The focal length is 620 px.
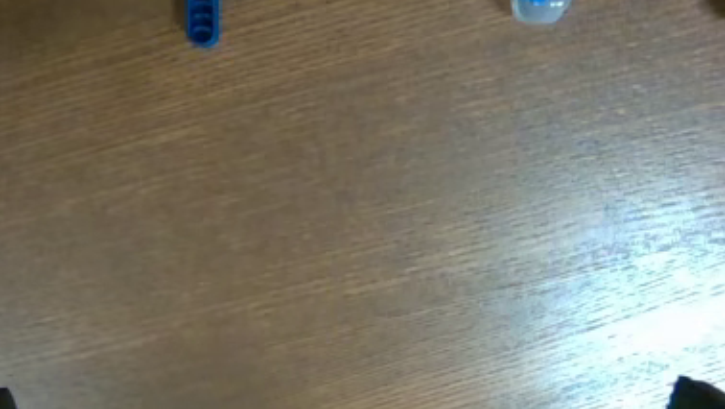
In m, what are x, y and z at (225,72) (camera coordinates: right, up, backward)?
(-0.050, 0.048, -0.224)

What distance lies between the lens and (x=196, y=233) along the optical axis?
0.777ft

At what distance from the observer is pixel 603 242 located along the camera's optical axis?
0.819 feet

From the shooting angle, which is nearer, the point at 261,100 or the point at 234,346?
the point at 261,100

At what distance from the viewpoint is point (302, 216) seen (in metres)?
0.239

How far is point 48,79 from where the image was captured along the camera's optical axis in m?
0.220

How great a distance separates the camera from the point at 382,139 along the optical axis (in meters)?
0.234

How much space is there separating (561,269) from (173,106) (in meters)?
0.162

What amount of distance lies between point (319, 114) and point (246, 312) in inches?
3.28

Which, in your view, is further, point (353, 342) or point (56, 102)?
point (353, 342)

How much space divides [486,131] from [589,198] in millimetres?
49

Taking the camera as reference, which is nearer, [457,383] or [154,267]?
[154,267]

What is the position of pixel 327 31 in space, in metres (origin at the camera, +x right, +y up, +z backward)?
(-0.013, 0.062, -0.224)

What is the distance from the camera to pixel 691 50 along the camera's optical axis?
23.5 centimetres

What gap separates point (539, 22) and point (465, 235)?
8.2 centimetres

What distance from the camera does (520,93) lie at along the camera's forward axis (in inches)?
9.21

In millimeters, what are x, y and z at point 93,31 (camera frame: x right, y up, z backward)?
(-98, 63, -218)

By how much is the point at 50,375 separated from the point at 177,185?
97mm

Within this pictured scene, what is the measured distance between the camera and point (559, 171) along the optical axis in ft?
0.794

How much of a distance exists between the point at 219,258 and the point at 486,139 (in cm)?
11.2

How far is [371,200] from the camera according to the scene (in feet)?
0.785
